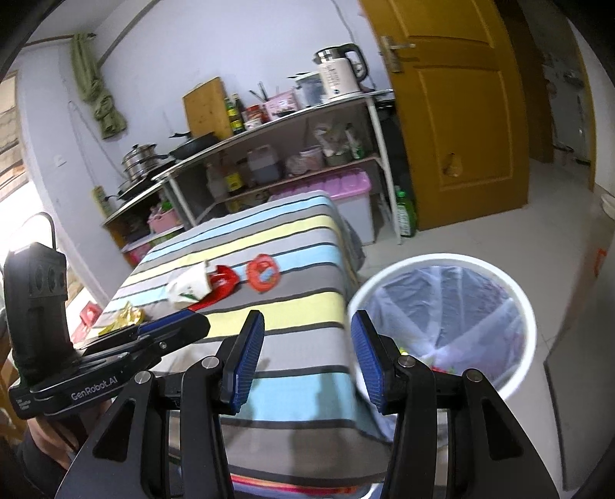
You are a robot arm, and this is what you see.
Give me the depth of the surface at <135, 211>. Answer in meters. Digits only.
1.269
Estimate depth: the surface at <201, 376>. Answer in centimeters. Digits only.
6.8
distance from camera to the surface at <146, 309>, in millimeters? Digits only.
374
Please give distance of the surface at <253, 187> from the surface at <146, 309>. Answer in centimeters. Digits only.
109.2
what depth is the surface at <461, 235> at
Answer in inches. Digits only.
39.7
